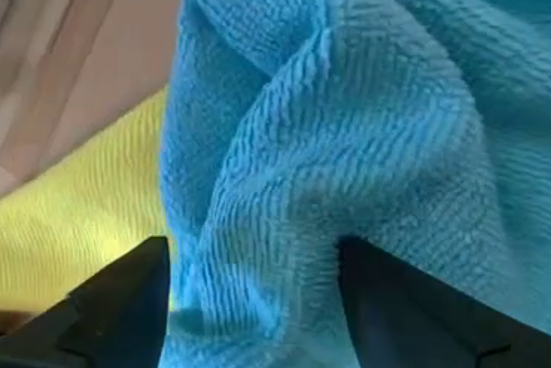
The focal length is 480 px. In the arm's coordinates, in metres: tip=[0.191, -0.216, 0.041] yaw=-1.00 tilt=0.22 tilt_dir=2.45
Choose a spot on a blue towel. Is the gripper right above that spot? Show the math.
Blue towel: at (429, 100)
Where the gripper would land: (260, 262)
Error right in the picture ~ 0.032 m
Error up in the picture ~ 0.037 m
Picture right, in the arm's axes = (cos(yaw), sin(yaw)) = (cos(-1.00), sin(-1.00)) = (0.540, -0.841)
Picture up, in the arm's axes = (-sin(yaw), cos(yaw)) = (0.841, 0.540)
Move = error right * picture right + error up * picture up = 0.032 * (0.540, -0.841) + 0.037 * (0.841, 0.540) = (0.048, -0.007) m
New position = tip + move = (0.191, -0.216) + (0.048, -0.007) = (0.239, -0.223) m
Distance to move = sqrt(0.048**2 + (-0.007)**2) = 0.049 m
Lined up (within 0.02 m)? 0.049 >= 0.02, so no
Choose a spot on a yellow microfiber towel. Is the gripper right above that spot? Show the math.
Yellow microfiber towel: at (58, 228)
Where the gripper would land: (260, 262)
Error right in the picture ~ -0.080 m
Error up in the picture ~ -0.027 m (measured in the arm's xy plane; from this camera angle, the point appears above the landing spot)
Picture right, in the arm's axes = (cos(yaw), sin(yaw)) = (cos(-1.00), sin(-1.00)) = (0.540, -0.841)
Picture up, in the arm's axes = (-sin(yaw), cos(yaw)) = (0.841, 0.540)
Move = error right * picture right + error up * picture up = -0.080 * (0.540, -0.841) + (-0.027) * (0.841, 0.540) = (-0.066, 0.053) m
New position = tip + move = (0.191, -0.216) + (-0.066, 0.053) = (0.125, -0.163) m
Distance to move = sqrt((-0.066)**2 + 0.053**2) = 0.085 m
Lined up (within 0.02 m)? 0.085 >= 0.02, so no
